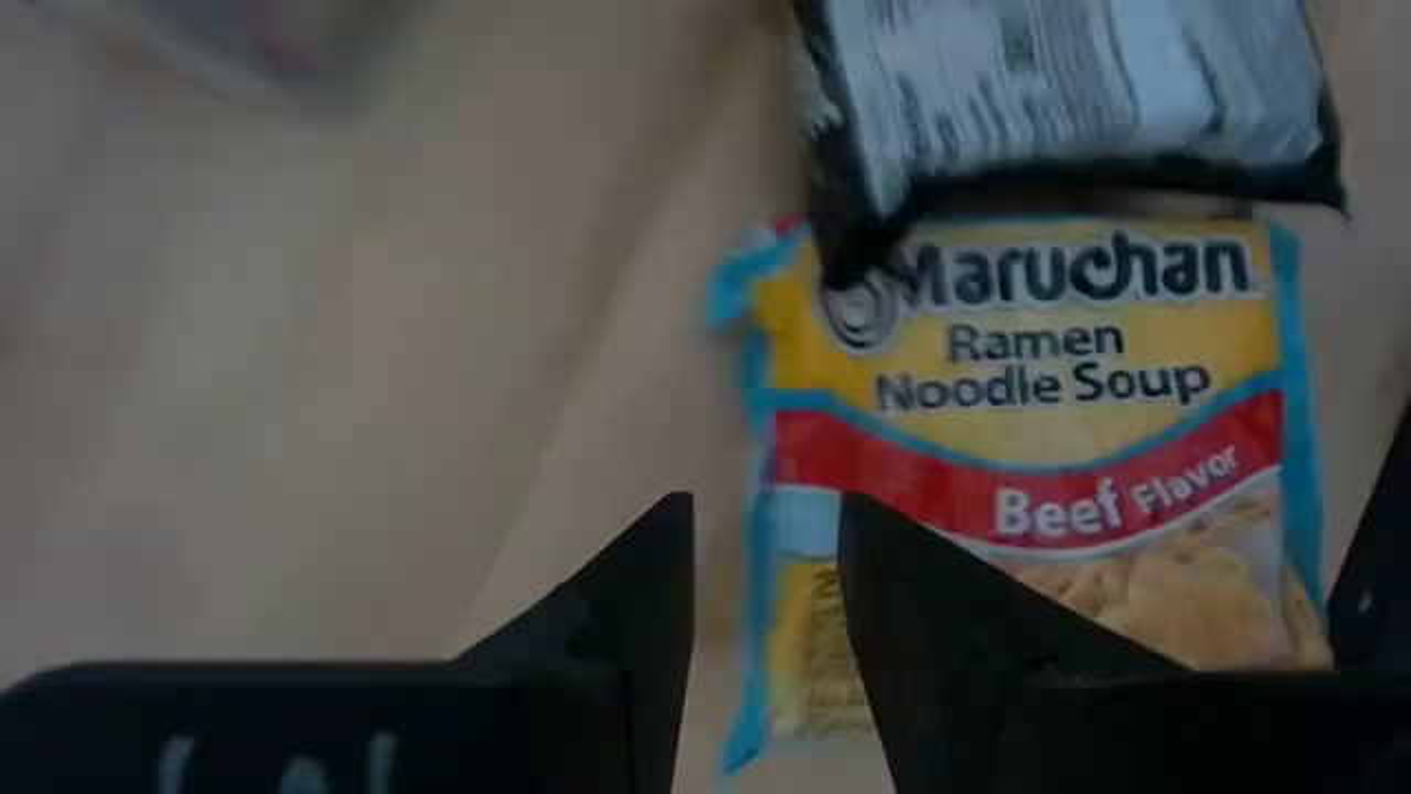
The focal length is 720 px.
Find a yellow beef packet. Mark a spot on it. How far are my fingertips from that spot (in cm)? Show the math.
Where the fingertips would meet: at (777, 530), depth ≈ 11.0 cm
Yellow beef packet: at (1037, 420), depth ≈ 15.3 cm
Forward = object depth − fingertip depth = 15.3 − 11.0 = 4.3 cm
Right of the fingertips ≈ 6.0 cm
Down from the fingertips ≈ -1.6 cm
Total distance = √(forward² + right² + down²) = √(4.3² + 6.0² + (-1.6)²) = 7.6 cm
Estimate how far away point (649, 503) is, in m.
0.185
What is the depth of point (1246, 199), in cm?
16.0
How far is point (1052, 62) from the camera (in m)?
0.140
